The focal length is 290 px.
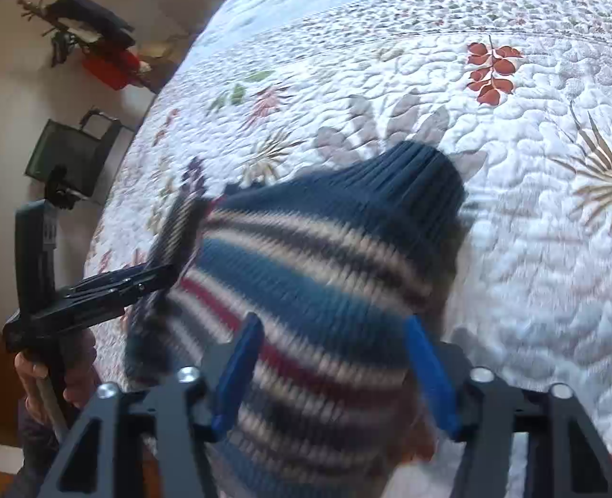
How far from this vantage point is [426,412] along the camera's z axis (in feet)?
0.491

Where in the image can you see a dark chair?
(67, 153)

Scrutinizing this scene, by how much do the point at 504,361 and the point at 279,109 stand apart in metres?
0.340

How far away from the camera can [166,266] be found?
0.230 m

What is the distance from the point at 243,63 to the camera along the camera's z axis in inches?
17.71

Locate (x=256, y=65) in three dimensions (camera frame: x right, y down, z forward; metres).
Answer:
(-0.090, -0.307, 0.417)

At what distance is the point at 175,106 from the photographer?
0.551 m

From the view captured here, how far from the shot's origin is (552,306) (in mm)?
120

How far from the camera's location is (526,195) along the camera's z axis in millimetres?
145

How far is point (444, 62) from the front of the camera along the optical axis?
0.700 feet

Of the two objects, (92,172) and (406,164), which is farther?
(92,172)

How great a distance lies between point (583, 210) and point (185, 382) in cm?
22.2

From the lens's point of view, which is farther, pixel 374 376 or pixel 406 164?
pixel 406 164

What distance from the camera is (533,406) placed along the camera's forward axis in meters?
0.056

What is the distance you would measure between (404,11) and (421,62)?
0.138m

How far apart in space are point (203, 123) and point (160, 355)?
359mm

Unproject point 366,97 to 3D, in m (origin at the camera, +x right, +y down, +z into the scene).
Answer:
(0.056, -0.145, 0.249)

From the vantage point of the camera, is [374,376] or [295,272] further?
[295,272]
